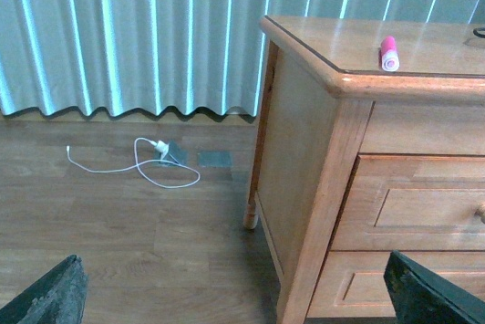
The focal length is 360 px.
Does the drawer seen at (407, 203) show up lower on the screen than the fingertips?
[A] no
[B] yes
A
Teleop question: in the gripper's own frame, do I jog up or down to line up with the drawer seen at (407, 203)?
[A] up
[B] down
B
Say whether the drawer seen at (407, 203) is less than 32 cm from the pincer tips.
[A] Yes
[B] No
B
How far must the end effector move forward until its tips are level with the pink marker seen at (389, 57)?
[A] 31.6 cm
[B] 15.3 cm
A
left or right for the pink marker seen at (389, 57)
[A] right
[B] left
A
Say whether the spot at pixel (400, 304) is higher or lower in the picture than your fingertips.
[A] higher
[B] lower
B
